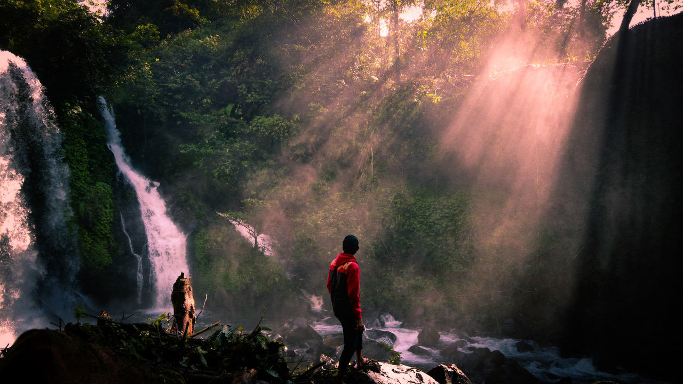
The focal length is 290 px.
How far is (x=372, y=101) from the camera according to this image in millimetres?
14180

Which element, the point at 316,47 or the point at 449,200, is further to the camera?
the point at 316,47

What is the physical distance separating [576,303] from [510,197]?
3721mm

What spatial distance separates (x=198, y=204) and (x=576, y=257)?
15.6m

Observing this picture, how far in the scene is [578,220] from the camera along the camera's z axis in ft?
27.7

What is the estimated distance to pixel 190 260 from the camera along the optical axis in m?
13.9

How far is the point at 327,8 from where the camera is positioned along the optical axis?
15.2m

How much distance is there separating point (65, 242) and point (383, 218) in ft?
42.4

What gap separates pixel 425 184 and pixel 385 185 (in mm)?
1744

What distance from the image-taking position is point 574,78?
9.74m

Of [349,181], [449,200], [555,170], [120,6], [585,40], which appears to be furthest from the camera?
[120,6]

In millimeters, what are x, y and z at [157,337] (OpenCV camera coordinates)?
(-1865, 1476, 2914)

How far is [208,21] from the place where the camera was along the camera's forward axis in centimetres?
1978

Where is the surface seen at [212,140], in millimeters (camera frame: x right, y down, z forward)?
(-6668, -2681, 14844)

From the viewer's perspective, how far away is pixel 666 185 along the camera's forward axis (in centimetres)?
697

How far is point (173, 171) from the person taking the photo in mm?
15305

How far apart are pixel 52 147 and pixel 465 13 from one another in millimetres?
20194

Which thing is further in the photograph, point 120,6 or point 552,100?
point 120,6

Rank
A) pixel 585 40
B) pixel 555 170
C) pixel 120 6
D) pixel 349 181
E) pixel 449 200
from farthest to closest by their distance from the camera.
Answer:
pixel 120 6 > pixel 585 40 > pixel 349 181 > pixel 449 200 > pixel 555 170

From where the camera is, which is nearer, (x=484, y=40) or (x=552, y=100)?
(x=552, y=100)

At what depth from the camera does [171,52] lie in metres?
16.7

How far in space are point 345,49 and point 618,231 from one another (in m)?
13.9

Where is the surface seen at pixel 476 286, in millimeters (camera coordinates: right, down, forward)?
(4641, 3231, 9883)
